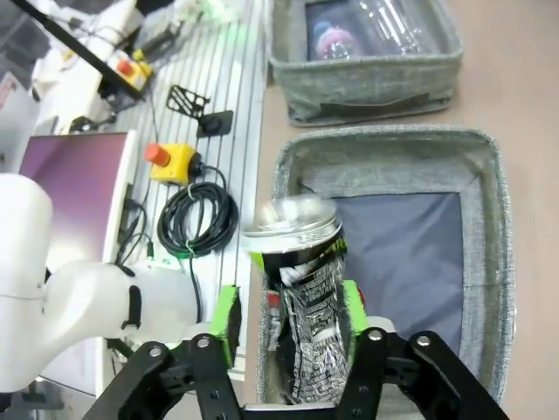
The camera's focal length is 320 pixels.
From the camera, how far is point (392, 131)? I'd estimate 0.278m.
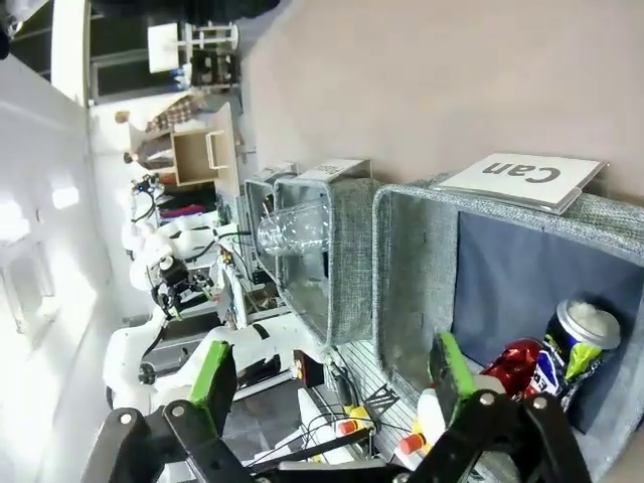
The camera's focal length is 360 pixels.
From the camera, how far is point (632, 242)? I'd estimate 0.134m.
